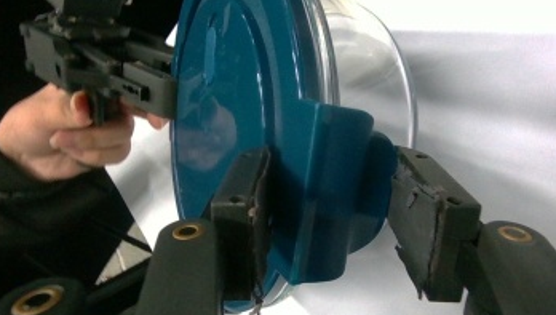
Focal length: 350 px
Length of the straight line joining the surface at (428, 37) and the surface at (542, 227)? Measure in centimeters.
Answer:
12.5 centimetres.
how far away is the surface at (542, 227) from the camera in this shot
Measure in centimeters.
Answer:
12.3 centimetres.
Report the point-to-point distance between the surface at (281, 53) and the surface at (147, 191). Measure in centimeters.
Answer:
31.4 centimetres.
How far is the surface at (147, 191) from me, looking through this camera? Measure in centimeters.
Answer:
36.9 centimetres.
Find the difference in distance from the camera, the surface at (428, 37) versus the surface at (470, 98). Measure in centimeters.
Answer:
3.5 centimetres.
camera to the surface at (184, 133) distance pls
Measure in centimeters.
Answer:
20.0 centimetres.
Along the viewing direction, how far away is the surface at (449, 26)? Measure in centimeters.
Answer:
19.4 centimetres.
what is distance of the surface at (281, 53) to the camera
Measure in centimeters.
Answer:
9.3 centimetres.
